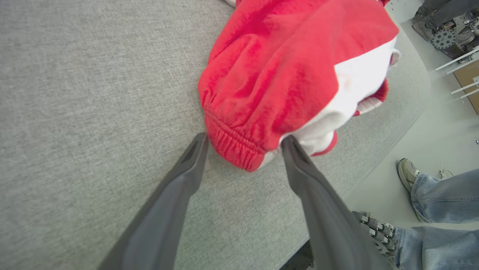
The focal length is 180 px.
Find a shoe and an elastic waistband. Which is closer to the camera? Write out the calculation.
Shoe: pixel (406, 173), depth ≈ 76.1 cm
Elastic waistband: pixel (232, 146), depth ≈ 10.3 cm
Comparison: 10.3 < 76.1
Answer: elastic waistband
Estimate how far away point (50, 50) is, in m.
0.103
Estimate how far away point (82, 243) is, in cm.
8.9
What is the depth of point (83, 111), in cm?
10.2
